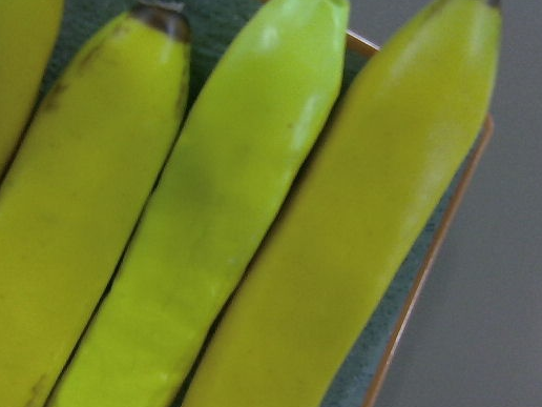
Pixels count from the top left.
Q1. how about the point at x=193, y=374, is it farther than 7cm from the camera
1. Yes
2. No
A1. 1.

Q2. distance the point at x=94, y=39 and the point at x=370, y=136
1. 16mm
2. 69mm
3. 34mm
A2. 2.

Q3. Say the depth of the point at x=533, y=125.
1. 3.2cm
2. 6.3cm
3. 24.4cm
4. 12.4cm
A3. 3.

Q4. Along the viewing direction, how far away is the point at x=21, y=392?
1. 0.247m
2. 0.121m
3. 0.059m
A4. 2.

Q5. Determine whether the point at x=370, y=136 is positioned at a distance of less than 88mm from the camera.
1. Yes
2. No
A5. 2.

